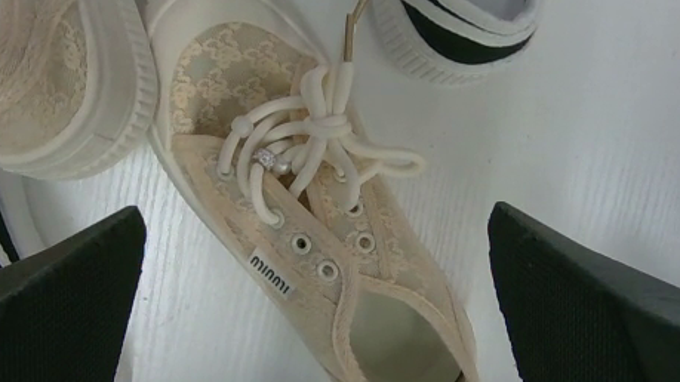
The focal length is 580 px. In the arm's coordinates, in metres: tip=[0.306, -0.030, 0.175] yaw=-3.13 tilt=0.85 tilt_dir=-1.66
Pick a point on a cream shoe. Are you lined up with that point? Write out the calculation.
Cream shoe: pixel (310, 245)
Spot straight below the gripper: (287, 178)
Error right in the image ≈ 0.009 m
Error up in the image ≈ -0.027 m
Image right, in the arm's axes = (cos(yaw), sin(yaw)) = (cos(-3.13), sin(-3.13)) = (-1.000, -0.012)
Image up, in the arm's axes = (-sin(yaw), cos(yaw)) = (0.012, -1.000)
Move = error right * image right + error up * image up = 0.009 * (-1.000, -0.012) + (-0.027) * (0.012, -1.000) = (-0.009, 0.027) m
New position = tip + move = (0.306, -0.030) + (-0.009, 0.027) = (0.297, -0.003) m
Length of the move = sqrt((-0.009)^2 + 0.027^2) = 0.028 m
Lined up (within 0.02 m)? 0.028 >= 0.02, so no
